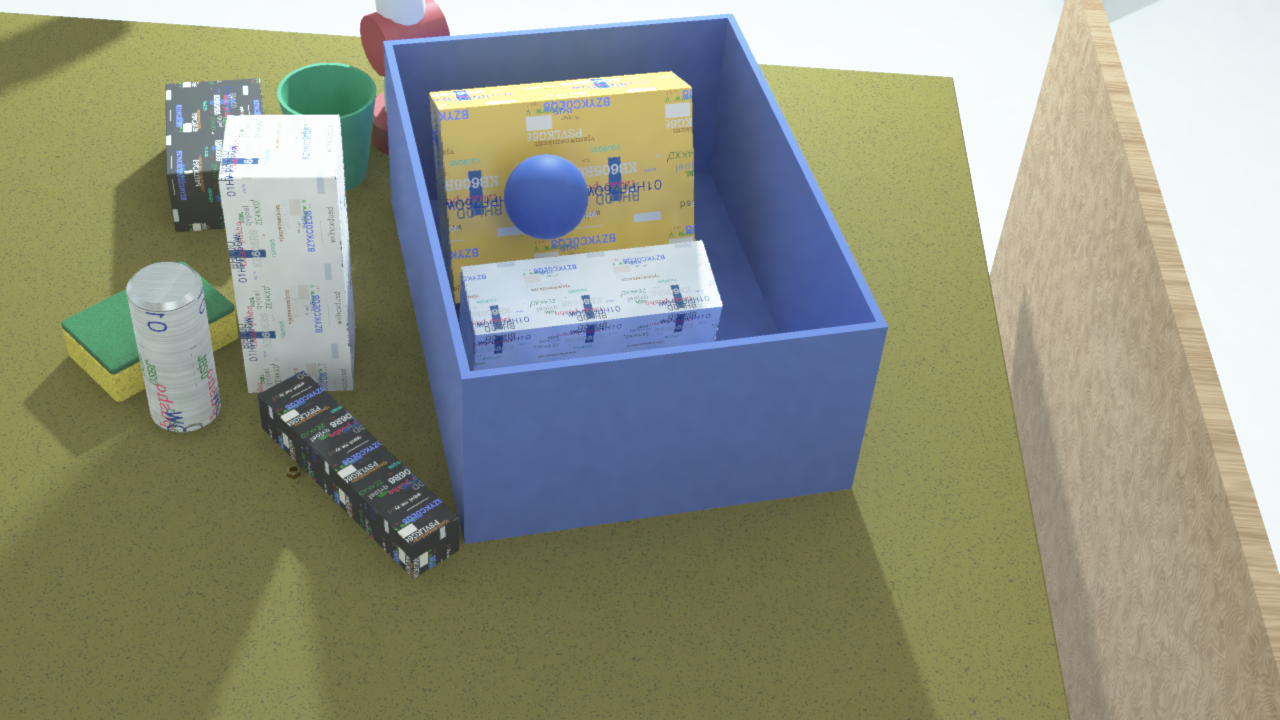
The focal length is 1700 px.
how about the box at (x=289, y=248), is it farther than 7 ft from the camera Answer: No
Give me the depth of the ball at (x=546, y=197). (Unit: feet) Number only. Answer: 4.3
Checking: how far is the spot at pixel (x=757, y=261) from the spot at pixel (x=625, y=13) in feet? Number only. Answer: 5.6
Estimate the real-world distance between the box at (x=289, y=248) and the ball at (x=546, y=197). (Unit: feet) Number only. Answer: 0.7
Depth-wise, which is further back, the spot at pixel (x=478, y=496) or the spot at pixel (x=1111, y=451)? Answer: spot at pixel (x=1111, y=451)
